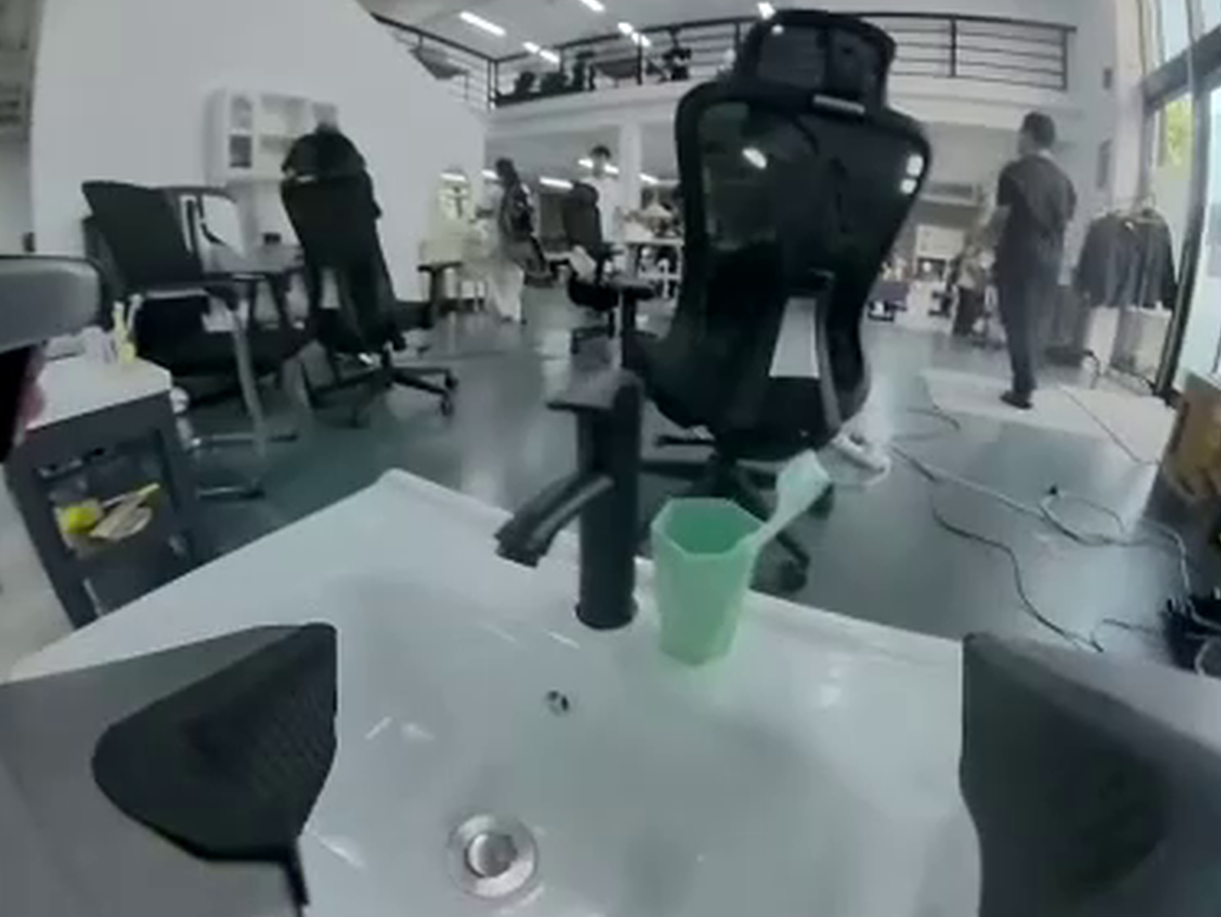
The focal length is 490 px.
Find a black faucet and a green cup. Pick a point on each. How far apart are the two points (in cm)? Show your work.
Black faucet: pixel (600, 505), depth ≈ 30.4 cm
Green cup: pixel (702, 574), depth ≈ 27.8 cm
Offset across the image ≈ 7.0 cm
Depth offset = 30.4 - 27.8 = 2.6 cm
Straight-line distance = √(offset across the image² + depth offset²) = √(7.0² + 2.6²) = 7.5 cm
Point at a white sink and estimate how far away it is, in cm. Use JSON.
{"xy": [394, 633], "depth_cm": 32.2}
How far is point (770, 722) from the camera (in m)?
0.266
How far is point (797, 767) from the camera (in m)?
0.235
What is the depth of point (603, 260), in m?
3.185
